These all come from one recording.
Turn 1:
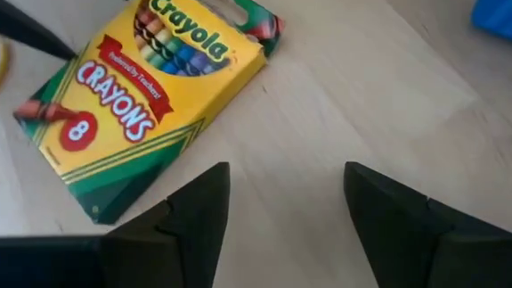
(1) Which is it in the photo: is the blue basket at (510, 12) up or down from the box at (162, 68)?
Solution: up
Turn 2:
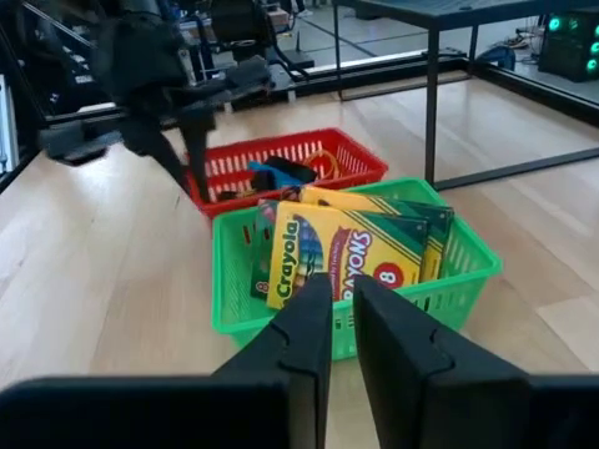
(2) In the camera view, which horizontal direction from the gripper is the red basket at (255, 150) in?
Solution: left
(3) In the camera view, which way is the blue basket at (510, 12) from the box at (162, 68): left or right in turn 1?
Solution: right
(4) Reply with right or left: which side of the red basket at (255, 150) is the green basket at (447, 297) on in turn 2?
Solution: right
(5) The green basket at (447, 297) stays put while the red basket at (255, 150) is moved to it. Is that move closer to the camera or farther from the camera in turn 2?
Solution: closer
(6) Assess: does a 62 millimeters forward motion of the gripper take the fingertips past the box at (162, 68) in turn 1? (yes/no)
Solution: yes
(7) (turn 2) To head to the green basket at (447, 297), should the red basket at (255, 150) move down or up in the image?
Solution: down
